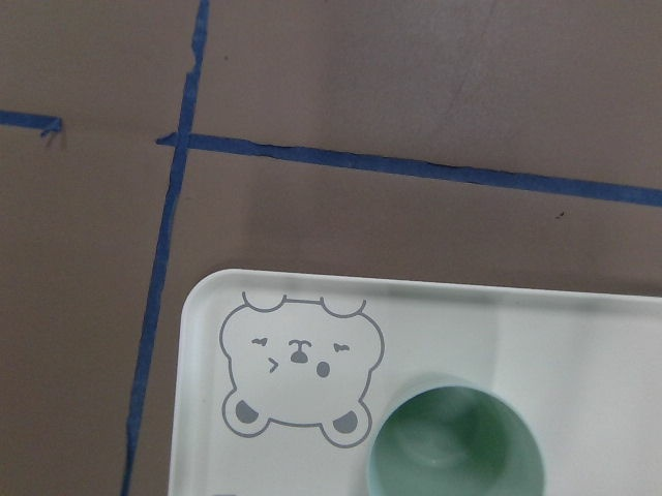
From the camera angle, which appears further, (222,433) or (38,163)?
(38,163)

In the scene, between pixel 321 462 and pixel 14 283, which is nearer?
pixel 321 462

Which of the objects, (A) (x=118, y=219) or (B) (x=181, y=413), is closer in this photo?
(B) (x=181, y=413)

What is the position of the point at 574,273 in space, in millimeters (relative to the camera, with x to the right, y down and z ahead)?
(143, 16, 281)

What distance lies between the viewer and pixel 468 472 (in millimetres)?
280

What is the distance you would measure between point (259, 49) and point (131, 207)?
0.13 metres

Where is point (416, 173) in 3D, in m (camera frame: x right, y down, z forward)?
(0.052, -0.045, 0.296)

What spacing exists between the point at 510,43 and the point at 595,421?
230 millimetres

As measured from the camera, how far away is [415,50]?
300 millimetres

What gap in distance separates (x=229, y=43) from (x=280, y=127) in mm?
67

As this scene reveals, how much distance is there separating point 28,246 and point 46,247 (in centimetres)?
1.3

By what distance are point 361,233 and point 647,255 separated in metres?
0.17

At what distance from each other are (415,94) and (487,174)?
0.220 ft

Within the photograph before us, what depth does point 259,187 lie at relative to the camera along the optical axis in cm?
30.7

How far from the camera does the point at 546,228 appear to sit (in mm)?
285

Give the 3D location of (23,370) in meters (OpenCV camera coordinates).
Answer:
(-0.207, 0.083, 0.319)

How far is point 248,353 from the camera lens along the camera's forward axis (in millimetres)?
300

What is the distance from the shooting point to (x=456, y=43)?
0.30 metres

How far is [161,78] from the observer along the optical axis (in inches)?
12.59

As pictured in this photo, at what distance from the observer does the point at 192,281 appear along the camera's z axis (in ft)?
1.01

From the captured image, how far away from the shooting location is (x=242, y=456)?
11.69 inches
